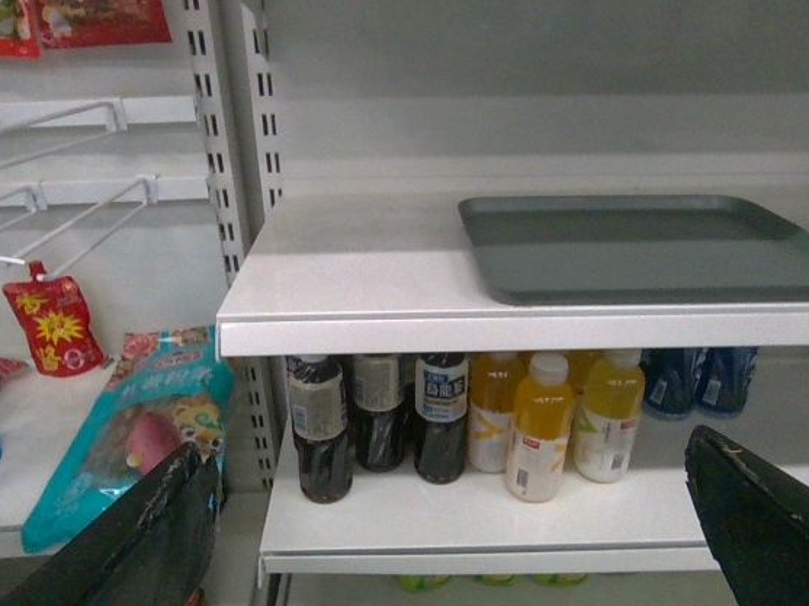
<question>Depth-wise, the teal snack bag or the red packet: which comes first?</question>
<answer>The teal snack bag</answer>
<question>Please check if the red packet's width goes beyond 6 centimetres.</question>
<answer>Yep</answer>
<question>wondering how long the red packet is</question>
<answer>~17.1 centimetres</answer>
